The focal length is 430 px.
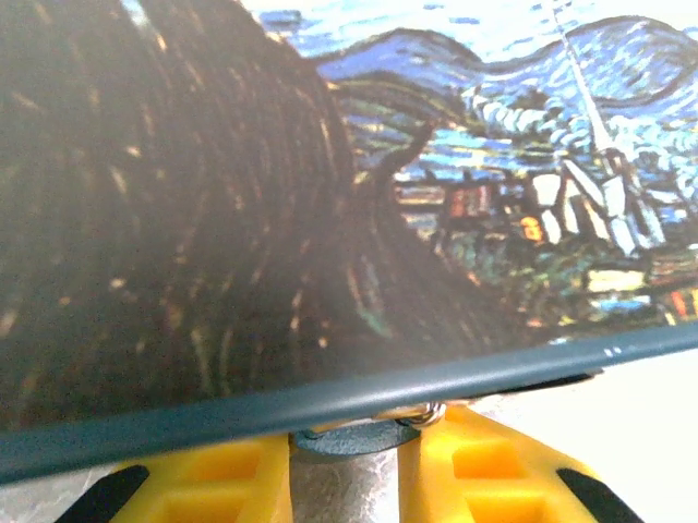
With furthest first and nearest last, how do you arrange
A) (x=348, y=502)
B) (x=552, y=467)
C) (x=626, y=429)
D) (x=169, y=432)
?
(x=626, y=429) → (x=348, y=502) → (x=552, y=467) → (x=169, y=432)

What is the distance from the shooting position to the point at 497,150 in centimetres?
5.3

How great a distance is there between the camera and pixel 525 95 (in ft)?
0.181

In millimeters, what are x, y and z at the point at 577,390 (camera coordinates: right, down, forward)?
(74, 40, 134)

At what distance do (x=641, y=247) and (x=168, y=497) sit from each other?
69 millimetres

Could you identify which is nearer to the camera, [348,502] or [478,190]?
[478,190]

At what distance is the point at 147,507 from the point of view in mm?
54

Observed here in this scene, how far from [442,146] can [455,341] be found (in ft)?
0.074

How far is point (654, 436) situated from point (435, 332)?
140 millimetres

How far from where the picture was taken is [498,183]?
2.04 inches

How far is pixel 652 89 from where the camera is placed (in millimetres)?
58

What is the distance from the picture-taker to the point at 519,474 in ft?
0.203

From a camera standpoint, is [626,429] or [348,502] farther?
[626,429]

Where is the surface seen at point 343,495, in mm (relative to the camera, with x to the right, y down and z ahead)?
(0, 57, 104)

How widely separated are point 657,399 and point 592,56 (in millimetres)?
134

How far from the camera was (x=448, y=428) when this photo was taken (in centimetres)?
7.4

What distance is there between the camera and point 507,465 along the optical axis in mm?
66

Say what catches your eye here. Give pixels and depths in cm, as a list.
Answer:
- tiny teal padlock (356, 438): 6.9 cm
- starry-night tin (458, 218): 4.9 cm
